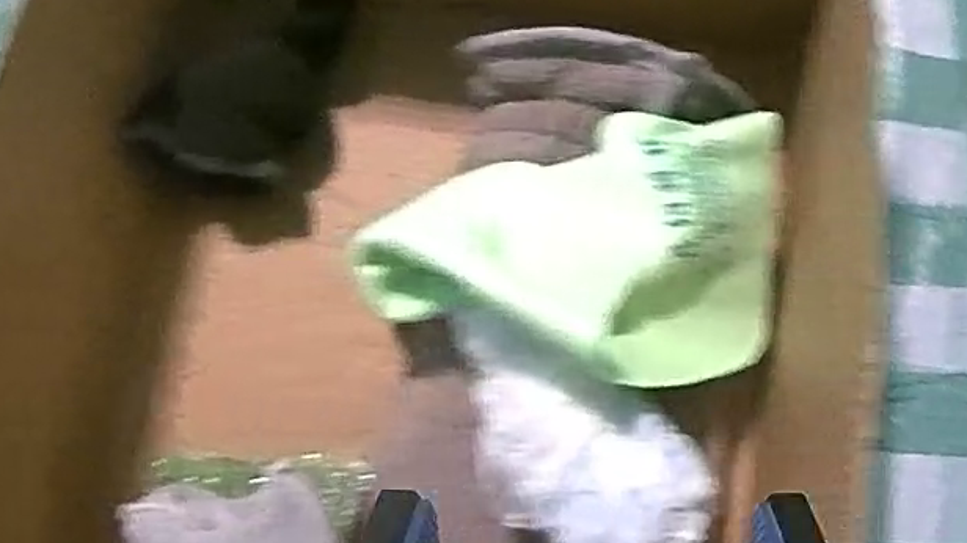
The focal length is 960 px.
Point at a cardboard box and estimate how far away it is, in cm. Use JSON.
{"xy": [104, 324], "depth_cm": 29.2}
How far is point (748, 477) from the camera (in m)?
0.292
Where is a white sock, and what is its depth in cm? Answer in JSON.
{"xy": [584, 466], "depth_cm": 22.7}
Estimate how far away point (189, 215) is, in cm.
32.2
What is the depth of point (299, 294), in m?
0.315
